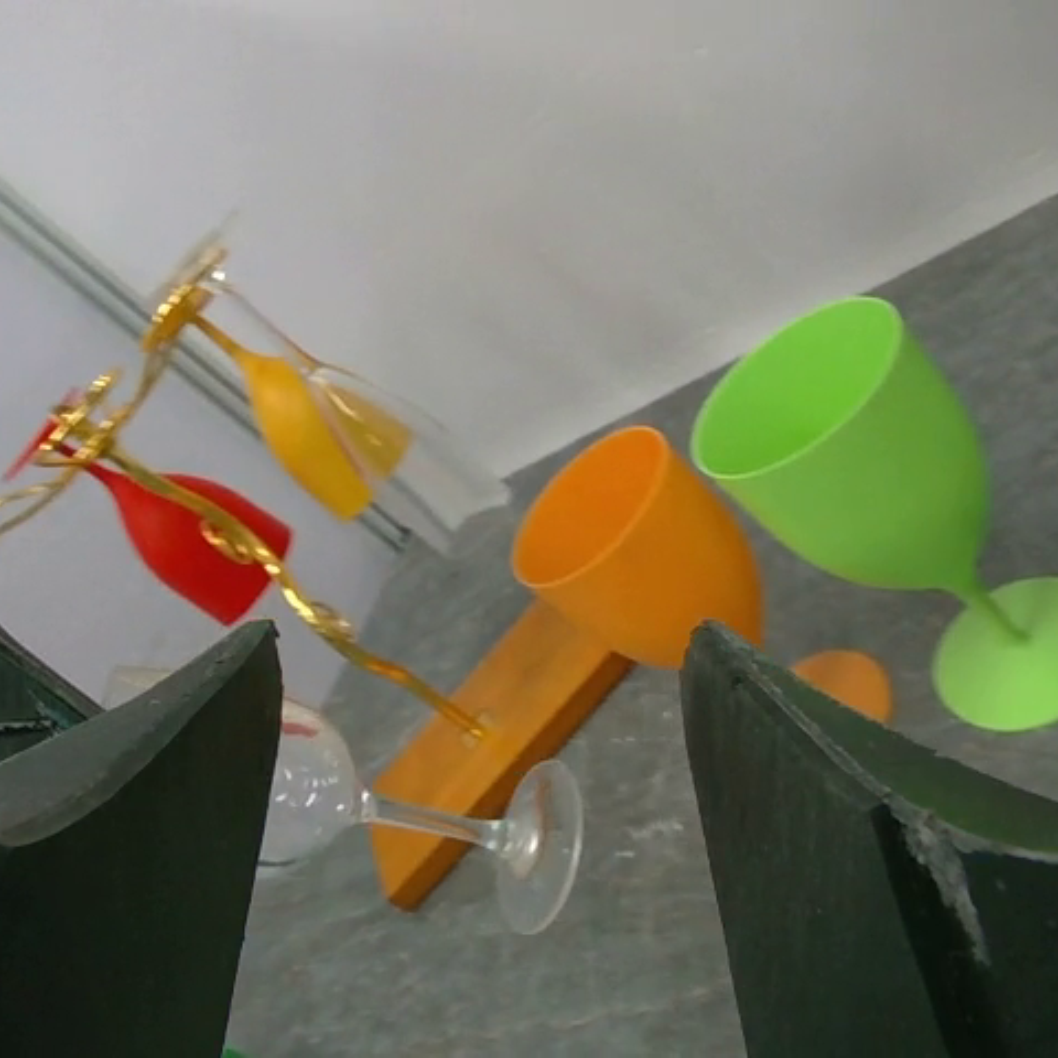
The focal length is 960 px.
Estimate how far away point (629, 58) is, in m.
0.634
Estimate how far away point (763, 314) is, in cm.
74.3
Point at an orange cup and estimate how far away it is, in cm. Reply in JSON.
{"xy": [635, 556], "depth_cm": 35.3}
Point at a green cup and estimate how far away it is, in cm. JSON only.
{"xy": [836, 441], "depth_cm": 29.4}
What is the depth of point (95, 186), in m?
0.886
